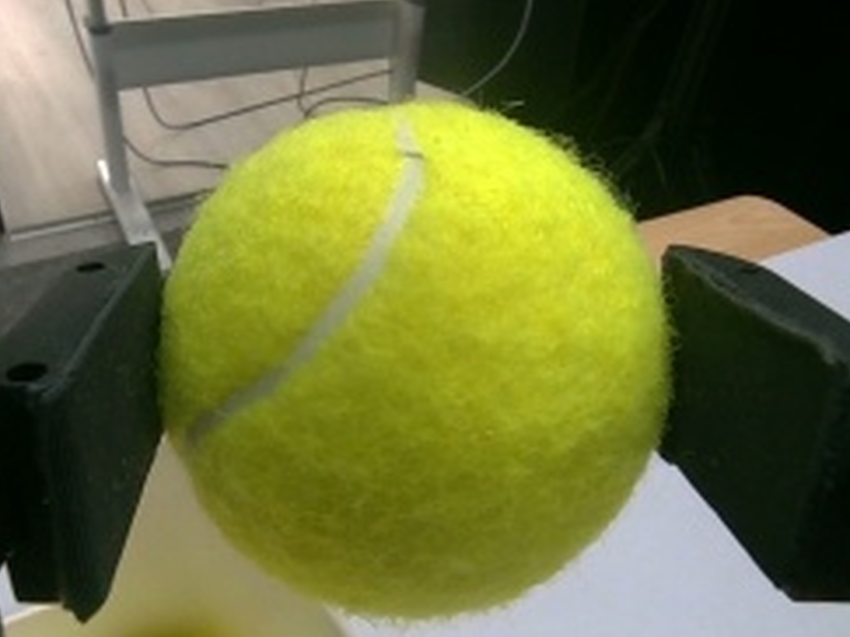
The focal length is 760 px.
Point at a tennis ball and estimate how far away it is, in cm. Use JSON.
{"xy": [414, 344], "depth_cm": 8.3}
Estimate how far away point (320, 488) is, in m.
0.089
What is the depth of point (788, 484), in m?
0.082
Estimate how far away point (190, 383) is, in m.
0.098
